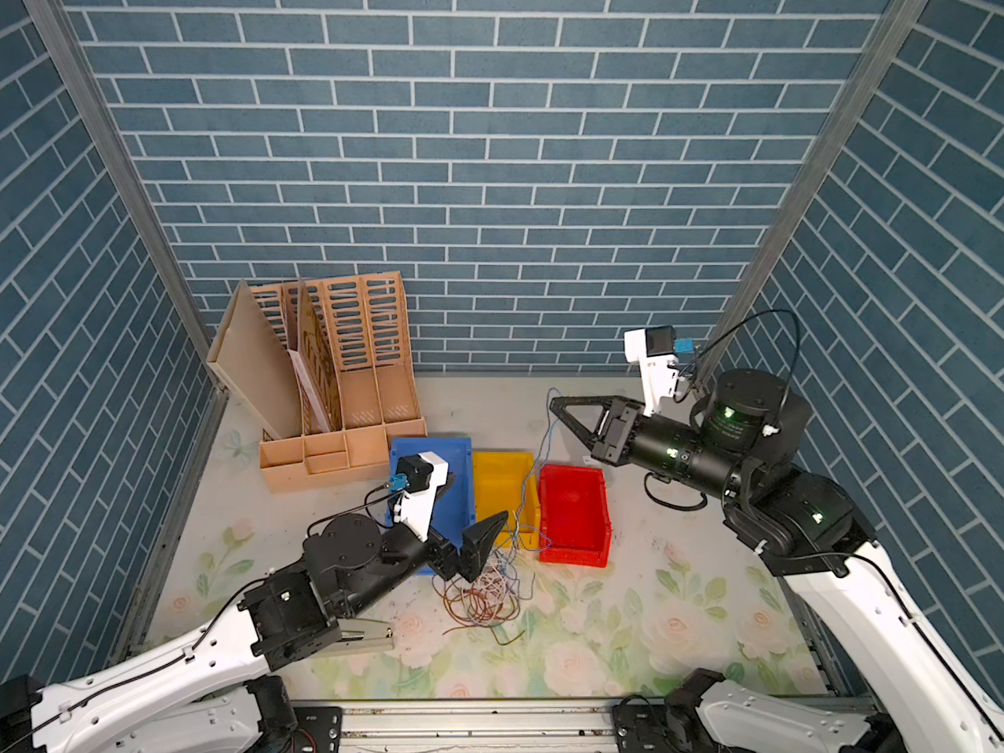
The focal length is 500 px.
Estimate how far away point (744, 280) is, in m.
1.062
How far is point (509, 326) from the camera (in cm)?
116.3
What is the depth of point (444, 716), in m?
0.782
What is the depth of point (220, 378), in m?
0.862
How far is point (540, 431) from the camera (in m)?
1.140
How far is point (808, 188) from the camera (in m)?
0.898
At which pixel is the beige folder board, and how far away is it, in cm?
(247, 350), 99.0 cm
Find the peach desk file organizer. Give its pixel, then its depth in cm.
(337, 349), 116.1 cm
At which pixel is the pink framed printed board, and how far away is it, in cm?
(308, 362), 90.4 cm
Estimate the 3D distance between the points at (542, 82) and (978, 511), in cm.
83.5
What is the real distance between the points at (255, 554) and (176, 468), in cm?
30.9
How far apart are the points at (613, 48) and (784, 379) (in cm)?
67.1
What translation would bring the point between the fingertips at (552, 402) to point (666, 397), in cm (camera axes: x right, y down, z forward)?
10.3, -0.4, -6.3
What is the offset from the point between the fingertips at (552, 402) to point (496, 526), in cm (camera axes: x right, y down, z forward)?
-6.3, 14.4, 1.3
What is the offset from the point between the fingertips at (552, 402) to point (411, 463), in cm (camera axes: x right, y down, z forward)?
-15.8, 6.5, -5.9
